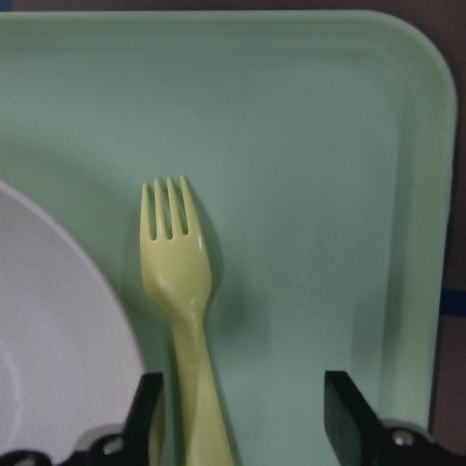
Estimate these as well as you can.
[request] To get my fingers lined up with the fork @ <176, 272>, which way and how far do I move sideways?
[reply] 2.5 cm to the left
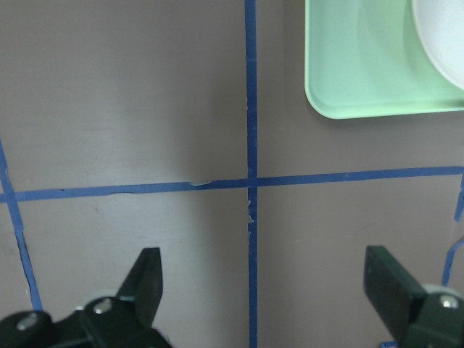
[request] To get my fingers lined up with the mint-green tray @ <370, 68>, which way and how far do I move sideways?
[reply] 11.1 cm to the right
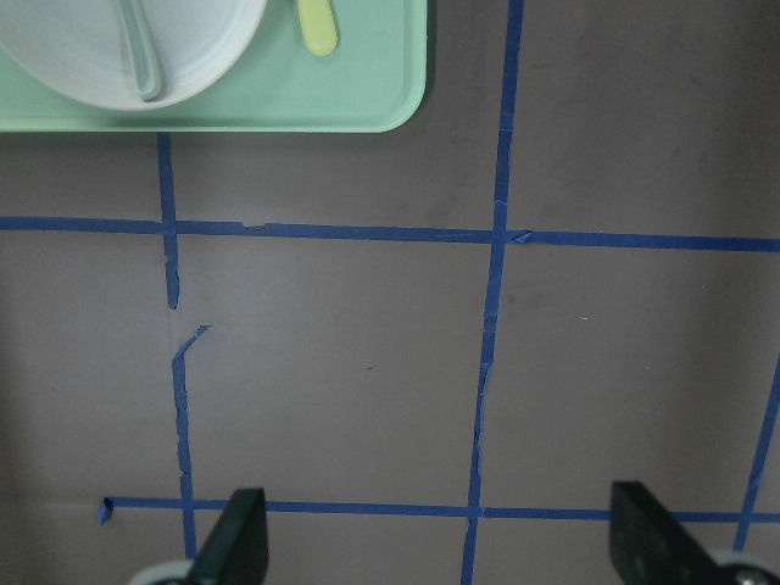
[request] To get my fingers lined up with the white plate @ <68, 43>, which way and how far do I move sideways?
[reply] 23.4 cm to the left
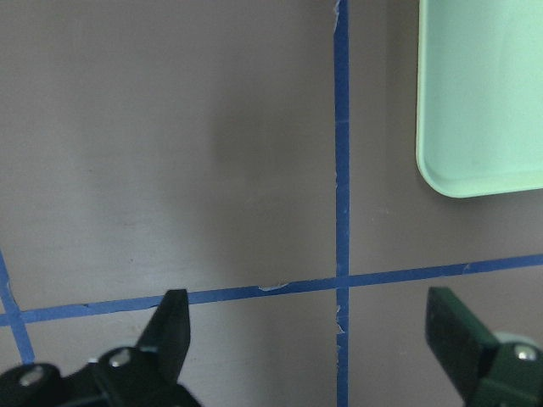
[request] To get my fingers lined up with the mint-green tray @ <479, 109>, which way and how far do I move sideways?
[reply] 12.3 cm to the right
